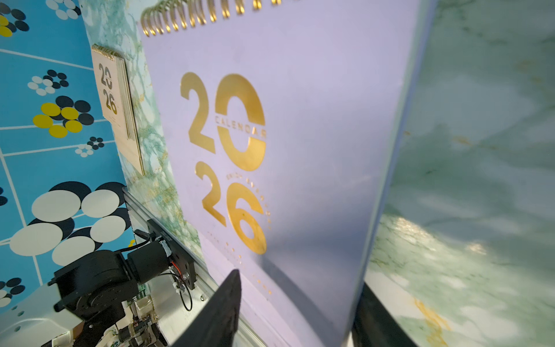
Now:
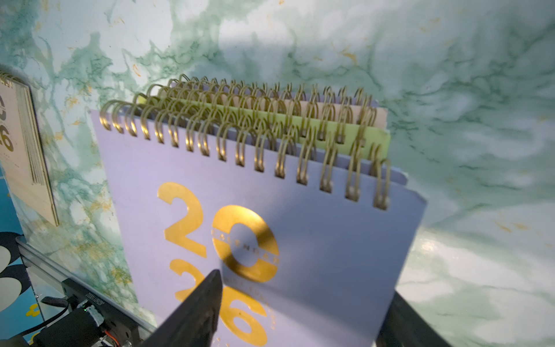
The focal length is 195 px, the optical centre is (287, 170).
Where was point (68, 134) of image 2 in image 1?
[147, 95]
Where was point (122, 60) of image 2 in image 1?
hidden
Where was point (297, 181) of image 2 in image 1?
moved
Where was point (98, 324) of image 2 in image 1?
[167, 255]
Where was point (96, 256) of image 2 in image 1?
[166, 199]
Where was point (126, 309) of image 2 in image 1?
[186, 247]
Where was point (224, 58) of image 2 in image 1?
out of view
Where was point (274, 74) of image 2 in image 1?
out of view
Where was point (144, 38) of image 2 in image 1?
out of view
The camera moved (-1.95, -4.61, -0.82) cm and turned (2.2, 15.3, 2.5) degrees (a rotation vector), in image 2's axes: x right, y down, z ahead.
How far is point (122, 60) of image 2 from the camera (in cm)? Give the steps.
Same point in image 1: hidden, so can't triangulate
Depth: about 18.2 cm
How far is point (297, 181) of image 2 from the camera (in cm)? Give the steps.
Same point in image 1: it moved, so can't triangulate
Depth: about 6.8 cm
